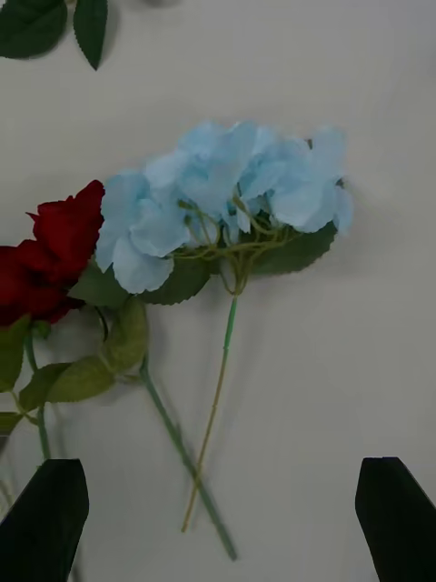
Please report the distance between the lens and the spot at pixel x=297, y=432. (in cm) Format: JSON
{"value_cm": 27.4}
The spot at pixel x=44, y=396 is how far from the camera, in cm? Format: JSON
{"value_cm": 27.3}
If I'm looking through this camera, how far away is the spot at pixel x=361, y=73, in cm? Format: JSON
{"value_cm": 25.4}
